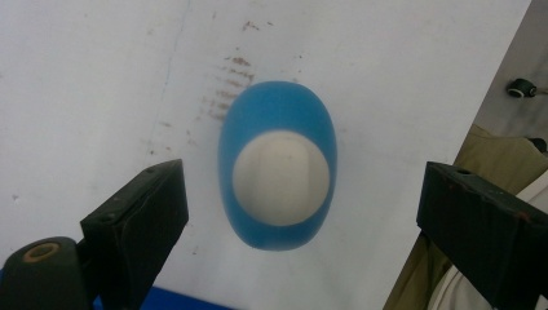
viewer distance to the spot at pixel <368, 180> (centimeters): 32.1
the spot at pixel <350, 88> camera range (centimeters): 30.6
camera-nearest of the spot at pixel <206, 246> and the spot at pixel <114, 269>: spot at pixel <114, 269>
the spot at pixel <217, 85> camera depth (centimeters): 29.9
the spot at pixel <340, 288> depth (from camera) (centimeters): 33.9
distance camera to the spot at pixel <63, 144> (centimeters): 30.0
